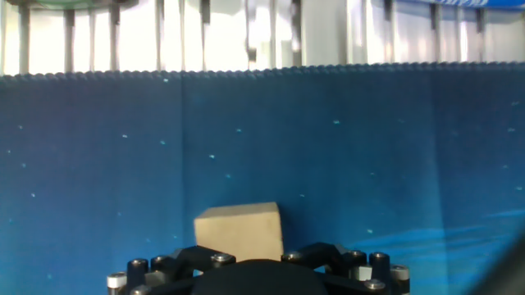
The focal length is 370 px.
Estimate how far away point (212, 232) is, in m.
0.258
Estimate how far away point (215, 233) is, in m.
0.258
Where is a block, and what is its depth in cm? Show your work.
Pixel: (238, 229)
Opposite edges: (195, 236), (281, 231)
Size in pixels = √((281 - 195)² + (236 - 231)²) = 86 px
Real size ≈ 5.9 cm
Distance = focal length × real size / size in pixels = 370 × 5.9 / 86 = 25.4 cm
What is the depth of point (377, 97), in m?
0.320
